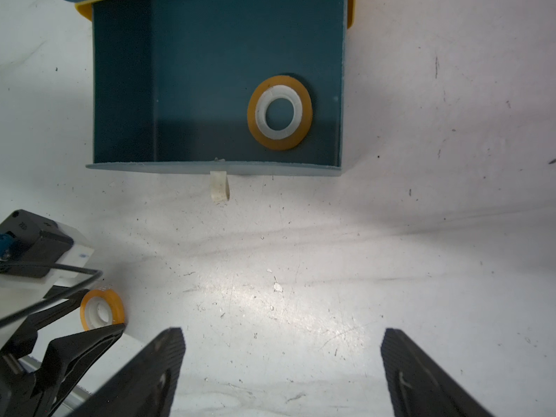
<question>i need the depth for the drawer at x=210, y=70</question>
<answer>8.6 in</answer>
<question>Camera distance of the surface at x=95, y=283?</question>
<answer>10.5 in</answer>
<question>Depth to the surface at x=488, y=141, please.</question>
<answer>6.3 in</answer>
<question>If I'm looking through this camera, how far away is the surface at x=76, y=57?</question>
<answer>10.5 in</answer>
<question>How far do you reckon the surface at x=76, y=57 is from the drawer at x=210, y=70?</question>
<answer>6.9 in</answer>
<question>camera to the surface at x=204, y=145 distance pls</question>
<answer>8.7 in</answer>
